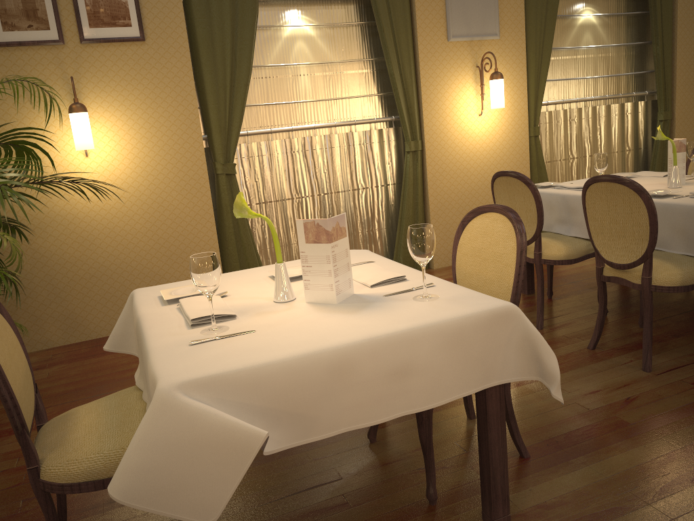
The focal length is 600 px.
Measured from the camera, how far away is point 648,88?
624 centimetres

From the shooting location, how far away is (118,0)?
402cm

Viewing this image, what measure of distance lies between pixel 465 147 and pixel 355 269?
3304mm

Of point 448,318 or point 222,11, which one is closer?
point 448,318

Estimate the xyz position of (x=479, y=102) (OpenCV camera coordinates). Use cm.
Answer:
(115, -137, 522)

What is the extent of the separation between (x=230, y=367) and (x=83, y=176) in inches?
125

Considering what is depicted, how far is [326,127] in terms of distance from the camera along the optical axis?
4.91m

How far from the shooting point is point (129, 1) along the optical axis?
4.04 m

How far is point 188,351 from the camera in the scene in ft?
5.28

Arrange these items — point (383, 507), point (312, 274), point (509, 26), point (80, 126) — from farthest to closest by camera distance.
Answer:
point (509, 26)
point (80, 126)
point (383, 507)
point (312, 274)

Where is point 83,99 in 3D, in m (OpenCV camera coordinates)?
(-1.77, -1.08, 4.04)

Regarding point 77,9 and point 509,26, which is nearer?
point 77,9

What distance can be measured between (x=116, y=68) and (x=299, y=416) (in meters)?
3.39

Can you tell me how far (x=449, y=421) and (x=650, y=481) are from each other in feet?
2.68

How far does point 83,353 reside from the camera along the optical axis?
13.2 ft

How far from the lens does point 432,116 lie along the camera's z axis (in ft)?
16.6

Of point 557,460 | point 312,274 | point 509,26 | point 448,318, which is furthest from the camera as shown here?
point 509,26

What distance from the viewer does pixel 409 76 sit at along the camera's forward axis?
4951mm

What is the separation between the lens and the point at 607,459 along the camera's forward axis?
88.0 inches

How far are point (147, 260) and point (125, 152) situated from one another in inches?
30.4

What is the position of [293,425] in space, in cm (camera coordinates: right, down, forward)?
(-14, 42, 153)

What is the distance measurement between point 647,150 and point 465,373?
558 centimetres
